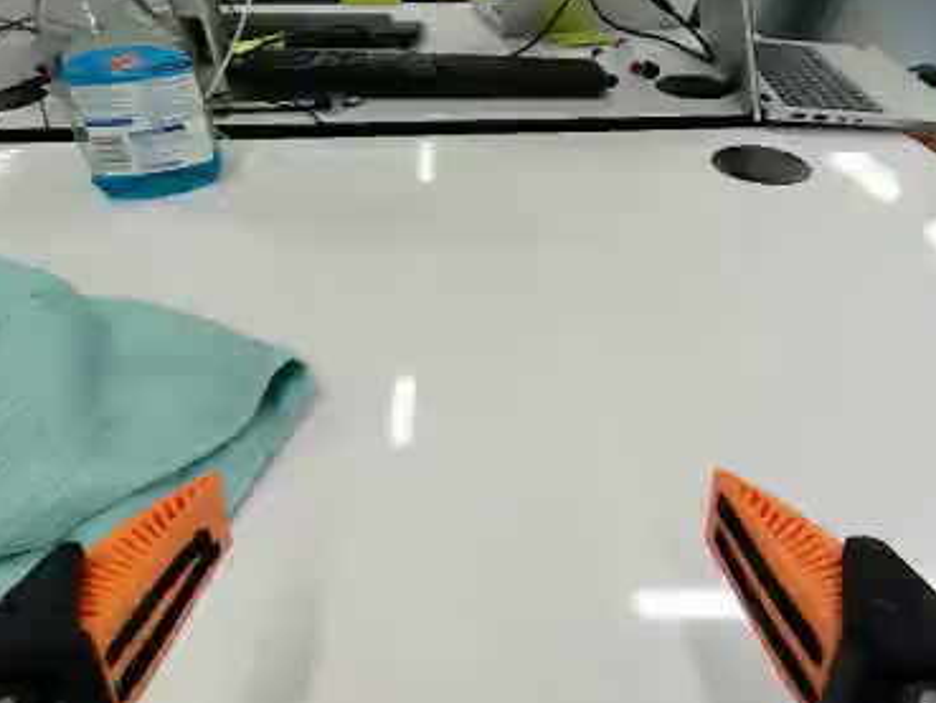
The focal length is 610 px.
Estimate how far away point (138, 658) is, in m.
0.13
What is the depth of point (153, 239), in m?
0.48
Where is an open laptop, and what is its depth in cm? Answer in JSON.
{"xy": [815, 82], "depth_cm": 71.2}
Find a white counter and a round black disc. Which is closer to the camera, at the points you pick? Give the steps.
White counter: at (511, 338), depth ≈ 37.9 cm
Round black disc: at (762, 163), depth ≈ 58.4 cm
Comparison: 37.9 < 58.4
Closer to the camera: white counter
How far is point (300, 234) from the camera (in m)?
0.48
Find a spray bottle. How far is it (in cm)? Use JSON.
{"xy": [133, 72], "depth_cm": 46.8}
